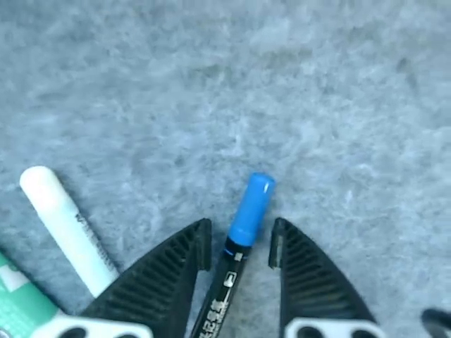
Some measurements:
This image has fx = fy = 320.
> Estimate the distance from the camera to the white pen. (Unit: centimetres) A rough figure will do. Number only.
12
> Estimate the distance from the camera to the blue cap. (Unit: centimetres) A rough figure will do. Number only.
11
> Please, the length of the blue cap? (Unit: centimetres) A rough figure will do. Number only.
3
